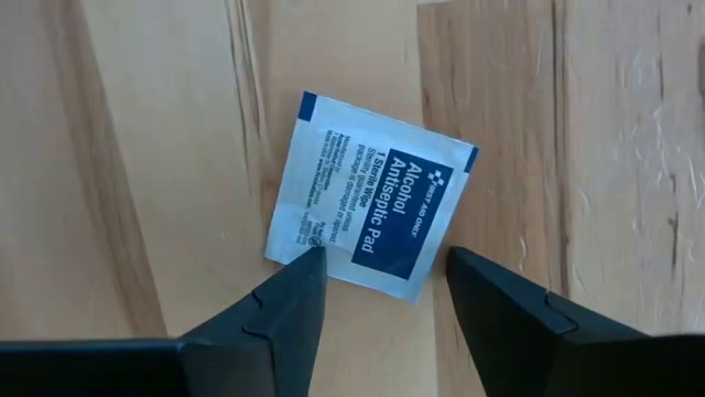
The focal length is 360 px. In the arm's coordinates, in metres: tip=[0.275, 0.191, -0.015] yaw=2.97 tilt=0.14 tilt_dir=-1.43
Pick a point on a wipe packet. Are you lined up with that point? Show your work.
Wipe packet: at (369, 195)
Where the gripper would land: (394, 260)
Error right in the image ≈ -0.008 m
Error up in the image ≈ 0.023 m
Image right, in the arm's axes = (cos(yaw), sin(yaw)) = (cos(2.97), sin(2.97)) = (-0.985, 0.171)
Image up, in the arm's axes = (-sin(yaw), cos(yaw)) = (-0.171, -0.985)
Move = error right · image right + error up · image up = -0.008 · (-0.985, 0.171) + 0.023 · (-0.171, -0.985) = (0.004, -0.024) m
Goal = tip + move = (0.275, 0.191) + (0.004, -0.024) = (0.279, 0.167) m
Distance to move = √(0.004² + (-0.024)²) = 0.024 m
Lined up (within 0.02 m)? 0.024 ≥ 0.02, so no
